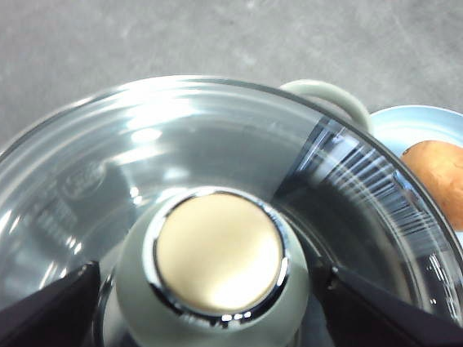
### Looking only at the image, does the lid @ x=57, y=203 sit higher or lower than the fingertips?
In the image, the lid @ x=57, y=203 appears higher than the fingertips.

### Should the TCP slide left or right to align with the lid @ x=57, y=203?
From the hand's current position, the lid @ x=57, y=203 is to the left.

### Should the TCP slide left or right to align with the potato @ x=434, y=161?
From the hand's current position, the potato @ x=434, y=161 is to the right.

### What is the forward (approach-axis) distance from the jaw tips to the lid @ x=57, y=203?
In the pointing direction, the distance still to close between the jaws and the lid @ x=57, y=203 is 7.0 centimeters.

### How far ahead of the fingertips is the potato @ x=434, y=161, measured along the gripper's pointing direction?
For the fingertips to be even with the potato @ x=434, y=161, the arm must advance 18.0 centimeters.

